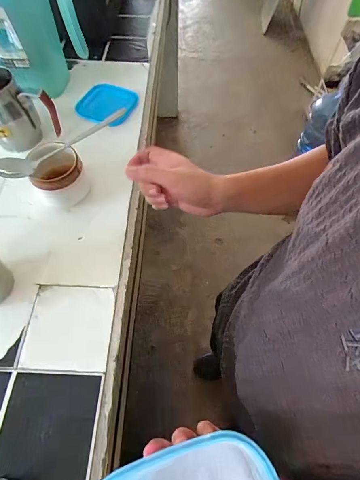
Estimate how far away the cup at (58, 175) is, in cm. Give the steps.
Opposite edges: (57, 141), (57, 208)
Actual size ≈ 9.6 cm
Apparent size = 208 − 141 = 67 px
Focal length ≈ 280 px
Depth = focal length × actual size ÷ apparent size = 280 × 9.6 ÷ 67 = 40.1 cm
